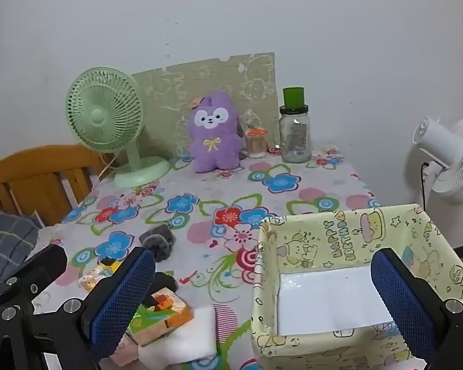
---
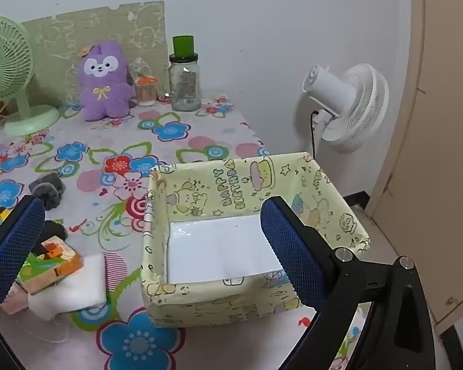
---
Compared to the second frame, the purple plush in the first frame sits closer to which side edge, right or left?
right
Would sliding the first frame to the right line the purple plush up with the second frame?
no
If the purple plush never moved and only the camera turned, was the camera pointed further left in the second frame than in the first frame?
no
